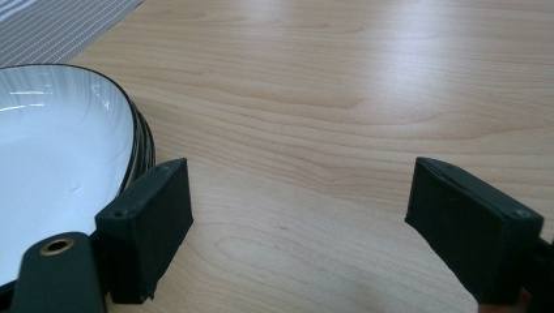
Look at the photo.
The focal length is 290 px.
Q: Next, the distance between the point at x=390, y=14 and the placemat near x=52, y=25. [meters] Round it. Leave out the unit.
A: 0.37
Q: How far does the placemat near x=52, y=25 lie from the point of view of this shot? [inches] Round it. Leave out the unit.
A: 13
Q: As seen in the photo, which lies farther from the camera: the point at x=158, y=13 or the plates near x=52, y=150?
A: point at x=158, y=13
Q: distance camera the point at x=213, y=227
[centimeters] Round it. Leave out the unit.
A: 16
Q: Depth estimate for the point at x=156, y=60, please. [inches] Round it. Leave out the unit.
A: 10
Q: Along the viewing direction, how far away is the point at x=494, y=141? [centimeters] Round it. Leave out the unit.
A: 17
